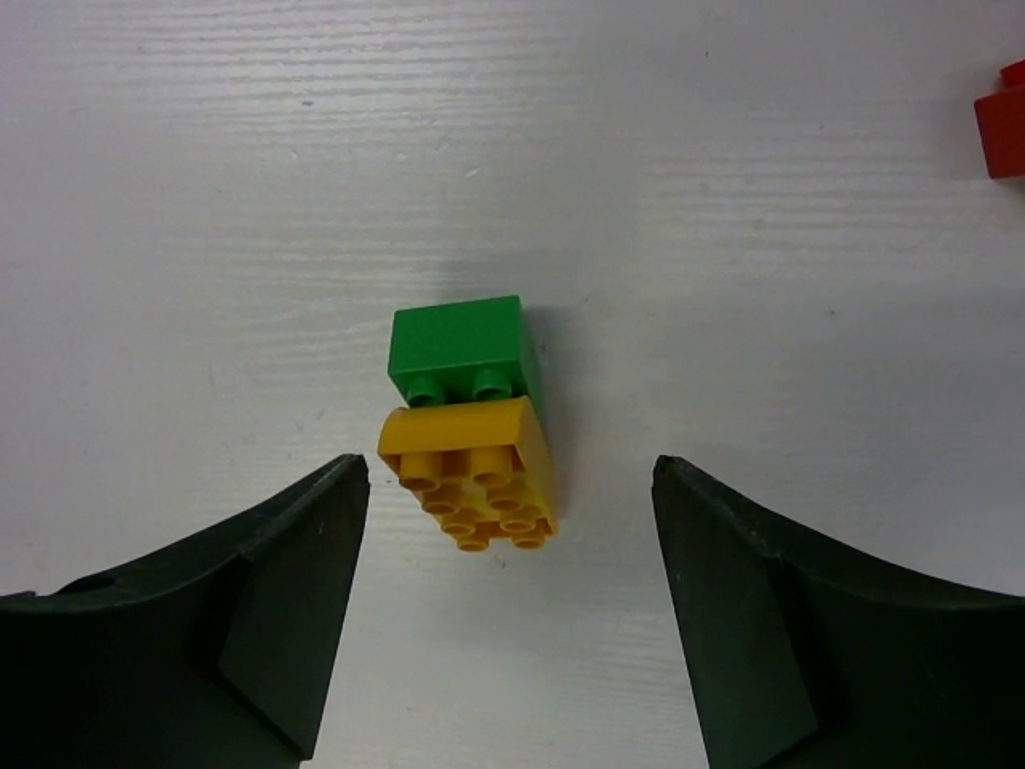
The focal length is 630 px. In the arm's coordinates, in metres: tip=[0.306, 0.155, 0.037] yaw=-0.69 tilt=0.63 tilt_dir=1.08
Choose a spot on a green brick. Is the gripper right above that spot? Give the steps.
Green brick: at (465, 351)
Spot straight below the gripper: (507, 470)
Error right in the image ≈ -0.009 m
Error up in the image ≈ 0.027 m
Image right, in the arm's axes = (cos(yaw), sin(yaw)) = (cos(-0.69), sin(-0.69)) = (0.771, -0.637)
Image up, in the arm's axes = (-sin(yaw), cos(yaw)) = (0.637, 0.771)
Move = error right · image right + error up · image up = -0.009 · (0.771, -0.637) + 0.027 · (0.637, 0.771) = (0.010, 0.027) m
Goal = tip + move = (0.306, 0.155) + (0.010, 0.027) = (0.316, 0.182) m
Length of the move = √(0.010² + 0.027²) = 0.029 m
Lined up (within 0.02 m)? 0.029 ≥ 0.02, so no
